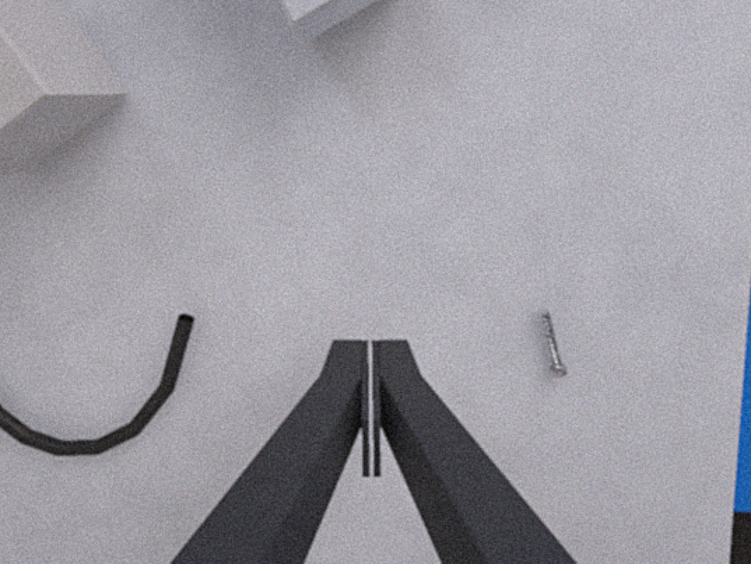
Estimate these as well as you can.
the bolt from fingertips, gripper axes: Right 66 millimeters, down 16 millimeters and forward 34 millimeters
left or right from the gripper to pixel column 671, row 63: Right
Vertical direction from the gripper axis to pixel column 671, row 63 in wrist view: Up
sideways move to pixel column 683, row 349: Right 110 millimeters
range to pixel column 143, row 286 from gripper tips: 91 millimeters
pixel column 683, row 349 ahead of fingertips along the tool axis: 37 millimeters
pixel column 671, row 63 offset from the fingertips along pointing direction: 36 millimeters
